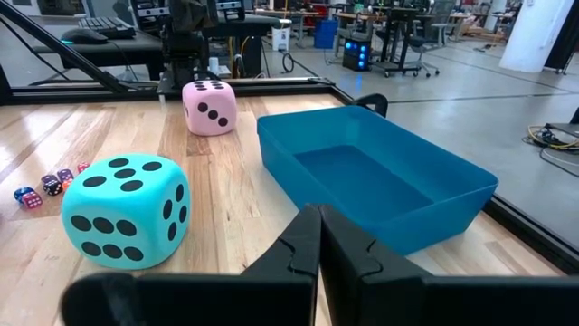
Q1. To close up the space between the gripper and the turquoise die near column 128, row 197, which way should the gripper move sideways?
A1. Left

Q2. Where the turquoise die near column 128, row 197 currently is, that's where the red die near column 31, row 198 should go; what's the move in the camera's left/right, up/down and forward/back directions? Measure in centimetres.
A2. Right by 16.5 centimeters, up by 1.3 centimeters, back by 9.9 centimeters

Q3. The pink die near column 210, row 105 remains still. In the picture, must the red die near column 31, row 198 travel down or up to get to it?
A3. Up

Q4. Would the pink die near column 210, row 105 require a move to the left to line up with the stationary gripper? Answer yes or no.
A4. No

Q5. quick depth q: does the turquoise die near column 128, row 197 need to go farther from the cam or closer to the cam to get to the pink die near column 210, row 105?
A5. Farther

